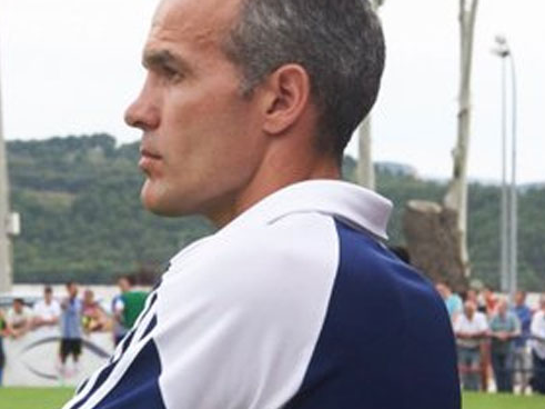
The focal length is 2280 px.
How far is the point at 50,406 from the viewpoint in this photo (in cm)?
3137

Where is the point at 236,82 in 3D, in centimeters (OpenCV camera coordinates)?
(-5, -16, 299)

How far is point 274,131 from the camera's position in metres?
2.99

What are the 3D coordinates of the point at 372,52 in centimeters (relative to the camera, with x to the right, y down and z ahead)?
(13, -20, 304)

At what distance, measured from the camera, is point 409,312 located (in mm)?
2918

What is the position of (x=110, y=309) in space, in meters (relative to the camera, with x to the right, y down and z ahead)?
(-3.42, 2.22, 48.02)

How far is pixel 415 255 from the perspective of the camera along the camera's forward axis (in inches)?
2102

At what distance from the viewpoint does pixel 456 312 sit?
37.6 meters

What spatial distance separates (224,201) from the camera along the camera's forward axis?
9.97ft

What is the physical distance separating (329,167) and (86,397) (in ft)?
1.62

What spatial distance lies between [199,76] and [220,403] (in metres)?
0.48

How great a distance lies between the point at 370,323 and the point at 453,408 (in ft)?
0.93

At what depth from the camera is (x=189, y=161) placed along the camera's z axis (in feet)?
9.86

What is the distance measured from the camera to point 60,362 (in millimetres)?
39518

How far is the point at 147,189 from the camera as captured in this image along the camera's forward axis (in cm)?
306

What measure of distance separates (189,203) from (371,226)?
0.80 ft

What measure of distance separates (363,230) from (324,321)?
0.24 meters

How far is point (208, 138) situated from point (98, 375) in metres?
0.38
